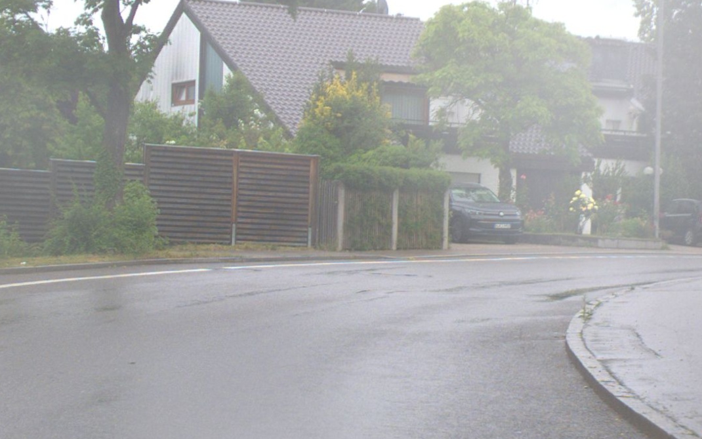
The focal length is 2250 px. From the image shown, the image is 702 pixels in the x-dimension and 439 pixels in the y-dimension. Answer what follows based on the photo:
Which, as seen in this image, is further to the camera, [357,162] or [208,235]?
[357,162]

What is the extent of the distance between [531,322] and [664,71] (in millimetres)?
54943

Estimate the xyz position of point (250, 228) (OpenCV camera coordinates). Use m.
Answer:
(-2.17, 0.20, 48.42)

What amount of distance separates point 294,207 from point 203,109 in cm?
2084

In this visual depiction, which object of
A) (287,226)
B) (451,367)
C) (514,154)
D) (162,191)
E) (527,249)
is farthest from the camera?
(514,154)

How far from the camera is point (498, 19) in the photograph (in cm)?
6504

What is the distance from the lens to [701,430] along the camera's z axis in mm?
12599

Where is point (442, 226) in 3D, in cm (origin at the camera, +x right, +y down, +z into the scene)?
(222, 17, 5432)

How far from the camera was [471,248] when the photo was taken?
5231cm

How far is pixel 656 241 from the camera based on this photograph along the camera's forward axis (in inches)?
2464

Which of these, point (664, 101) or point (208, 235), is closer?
point (208, 235)

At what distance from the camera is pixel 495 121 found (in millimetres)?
68889

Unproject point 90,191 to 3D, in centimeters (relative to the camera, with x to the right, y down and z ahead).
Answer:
(-538, -58, 4649)

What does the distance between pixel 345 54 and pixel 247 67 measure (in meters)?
3.39

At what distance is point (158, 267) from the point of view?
35.7 m

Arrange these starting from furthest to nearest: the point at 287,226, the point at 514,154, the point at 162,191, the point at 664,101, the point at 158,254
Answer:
the point at 664,101 > the point at 514,154 > the point at 287,226 > the point at 162,191 > the point at 158,254

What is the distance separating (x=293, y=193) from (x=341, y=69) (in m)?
9.99

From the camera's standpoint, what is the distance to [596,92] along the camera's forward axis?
65162 mm

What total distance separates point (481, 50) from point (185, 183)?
2222 centimetres

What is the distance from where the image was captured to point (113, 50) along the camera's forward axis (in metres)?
40.6

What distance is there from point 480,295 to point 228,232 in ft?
62.2

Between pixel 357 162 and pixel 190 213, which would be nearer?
pixel 190 213

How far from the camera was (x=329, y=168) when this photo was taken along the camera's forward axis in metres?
49.7
